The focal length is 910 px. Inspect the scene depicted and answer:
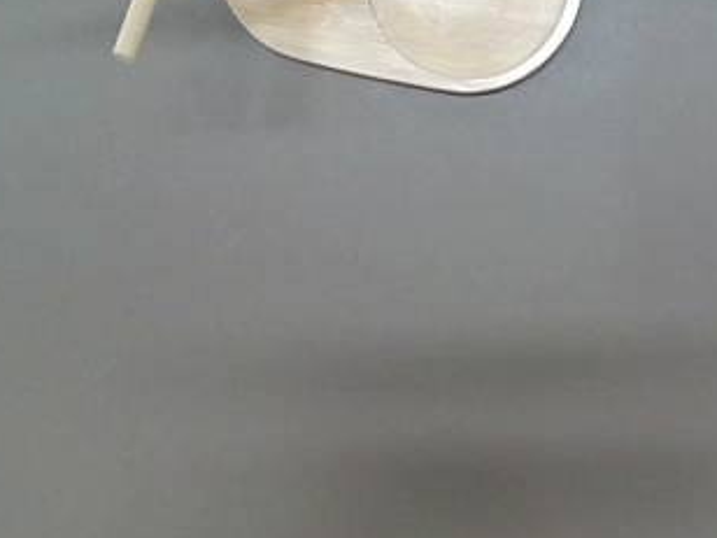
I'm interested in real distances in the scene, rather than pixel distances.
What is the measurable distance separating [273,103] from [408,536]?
11.19 inches

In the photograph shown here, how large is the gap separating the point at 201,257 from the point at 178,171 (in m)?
0.055

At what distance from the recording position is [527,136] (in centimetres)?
53.2

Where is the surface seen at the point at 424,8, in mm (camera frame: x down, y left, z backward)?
(-153, -40, -532)

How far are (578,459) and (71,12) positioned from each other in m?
0.415

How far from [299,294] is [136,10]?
214mm

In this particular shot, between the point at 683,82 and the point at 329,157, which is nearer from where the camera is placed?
the point at 683,82

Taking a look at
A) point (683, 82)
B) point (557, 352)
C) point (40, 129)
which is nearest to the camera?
point (683, 82)

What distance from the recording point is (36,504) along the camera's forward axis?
0.625 metres

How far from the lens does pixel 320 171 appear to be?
1.837 feet

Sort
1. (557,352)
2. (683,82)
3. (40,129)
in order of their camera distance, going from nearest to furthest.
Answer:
(683,82)
(557,352)
(40,129)

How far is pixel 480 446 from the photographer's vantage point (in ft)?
1.841

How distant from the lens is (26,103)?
1.939ft

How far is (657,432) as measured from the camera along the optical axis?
53.8cm

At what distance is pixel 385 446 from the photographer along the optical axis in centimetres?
57.3

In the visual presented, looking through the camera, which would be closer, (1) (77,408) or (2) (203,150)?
(2) (203,150)

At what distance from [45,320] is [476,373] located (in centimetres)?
27.6

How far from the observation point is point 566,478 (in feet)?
1.814

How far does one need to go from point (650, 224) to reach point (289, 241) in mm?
221

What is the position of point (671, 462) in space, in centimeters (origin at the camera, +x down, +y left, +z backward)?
(12.1, -19.4, -53.9)

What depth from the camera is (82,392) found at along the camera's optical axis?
1.997 feet

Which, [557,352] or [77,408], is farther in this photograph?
[77,408]

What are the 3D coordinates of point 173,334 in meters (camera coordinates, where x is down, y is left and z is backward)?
(0.041, 0.114, -0.592)
